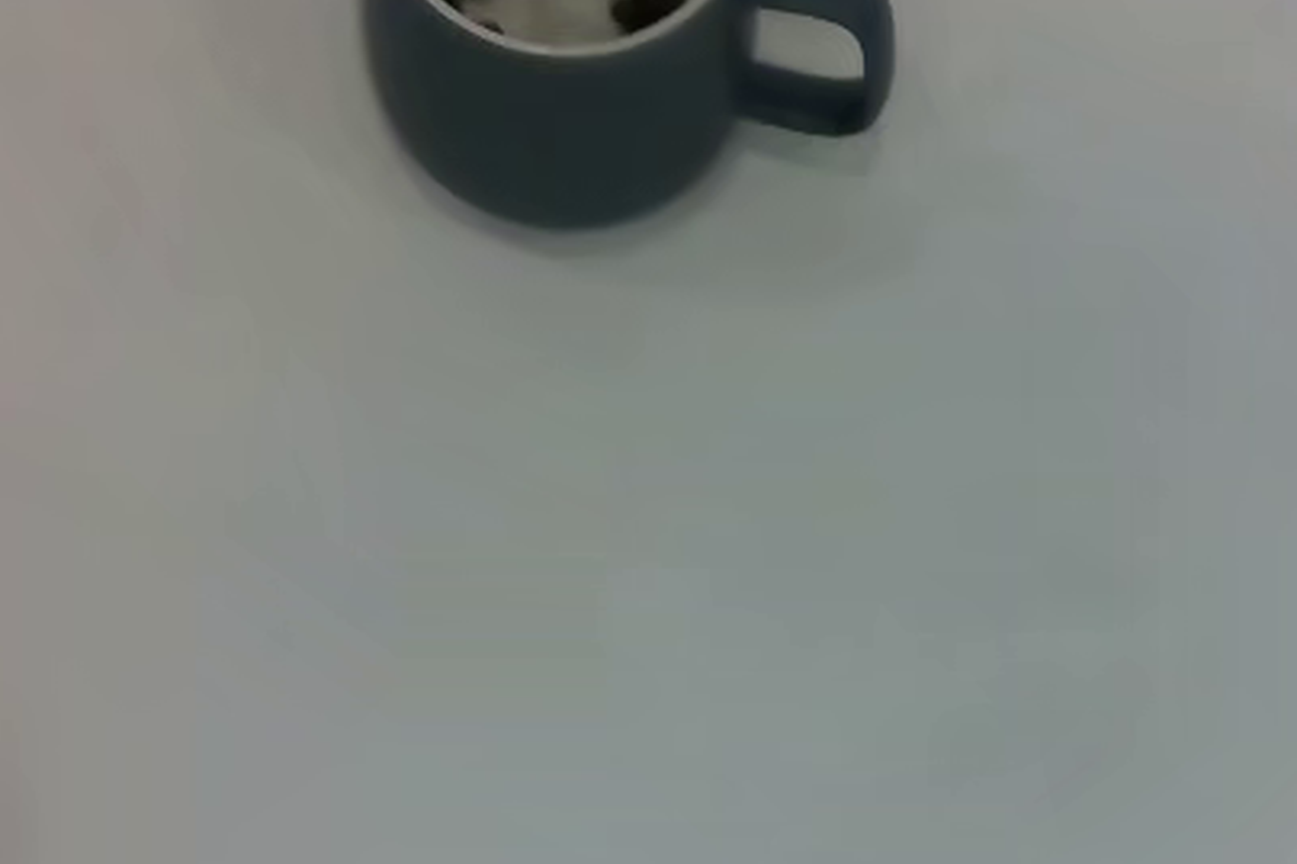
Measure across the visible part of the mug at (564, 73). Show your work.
True span ≈ 12.7 cm
Edges: (374, 73), (890, 73)
Apparent span = 890 − 374 = 516 px
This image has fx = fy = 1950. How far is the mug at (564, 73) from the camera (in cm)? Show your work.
Depth = focal length × true span / apparent span = 1950 × 12.7 / 516 = 48.0 cm
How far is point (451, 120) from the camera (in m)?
0.458
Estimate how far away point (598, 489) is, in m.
0.487
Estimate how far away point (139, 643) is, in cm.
46.7
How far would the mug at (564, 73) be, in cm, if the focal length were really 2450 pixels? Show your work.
Depth = focal length × true span / apparent span = 2450 × 12.7 / 516 = 60.3 cm
